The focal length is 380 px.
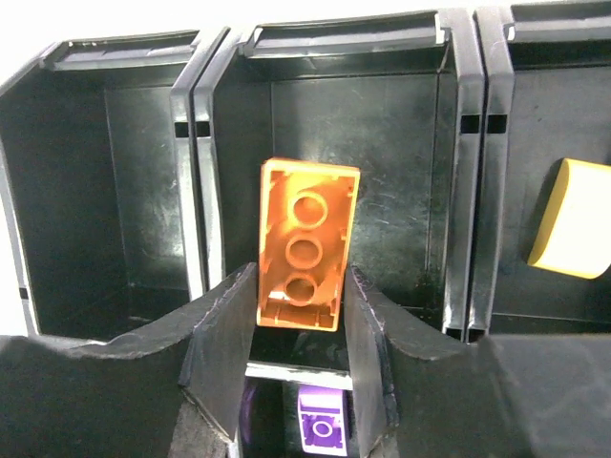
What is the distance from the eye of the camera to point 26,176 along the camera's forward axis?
204 millimetres

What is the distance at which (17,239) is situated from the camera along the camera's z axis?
203 mm

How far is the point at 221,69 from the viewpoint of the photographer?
171mm

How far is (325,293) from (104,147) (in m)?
0.20

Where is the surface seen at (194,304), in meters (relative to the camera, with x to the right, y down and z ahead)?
(-0.032, 0.021, 0.100)

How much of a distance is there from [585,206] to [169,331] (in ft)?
0.67

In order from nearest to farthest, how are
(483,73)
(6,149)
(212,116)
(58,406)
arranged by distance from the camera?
(58,406) < (483,73) < (212,116) < (6,149)

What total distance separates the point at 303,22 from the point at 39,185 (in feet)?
0.57

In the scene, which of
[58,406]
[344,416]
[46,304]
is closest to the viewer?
[58,406]

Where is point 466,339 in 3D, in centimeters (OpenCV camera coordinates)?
(6.6, 4.8, 16.0)

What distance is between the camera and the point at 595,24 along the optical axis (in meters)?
0.15

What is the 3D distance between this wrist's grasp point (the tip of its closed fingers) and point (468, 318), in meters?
0.07

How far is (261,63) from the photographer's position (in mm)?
194

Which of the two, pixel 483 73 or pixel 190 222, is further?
pixel 190 222

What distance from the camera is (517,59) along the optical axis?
18.2 centimetres

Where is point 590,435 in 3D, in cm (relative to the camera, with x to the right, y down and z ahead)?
(2.2, 1.6, 2.9)

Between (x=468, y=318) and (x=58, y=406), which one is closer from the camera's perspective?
(x=58, y=406)

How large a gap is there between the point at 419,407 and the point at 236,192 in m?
0.15

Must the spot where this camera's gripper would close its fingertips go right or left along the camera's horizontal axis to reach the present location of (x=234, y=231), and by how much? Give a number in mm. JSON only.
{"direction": "left", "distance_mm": 34}

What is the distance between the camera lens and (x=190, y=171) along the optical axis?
169 mm

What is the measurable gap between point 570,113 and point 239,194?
18.0 cm

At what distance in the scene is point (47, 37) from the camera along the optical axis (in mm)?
249

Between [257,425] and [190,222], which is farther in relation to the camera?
[257,425]

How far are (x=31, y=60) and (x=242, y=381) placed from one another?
0.21 meters

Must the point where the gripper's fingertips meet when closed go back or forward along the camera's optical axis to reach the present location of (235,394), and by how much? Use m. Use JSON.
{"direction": "back", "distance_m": 0.034}

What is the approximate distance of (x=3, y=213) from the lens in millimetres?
212

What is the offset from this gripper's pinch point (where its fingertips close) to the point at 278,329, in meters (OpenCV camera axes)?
(-0.015, 0.041, 0.067)
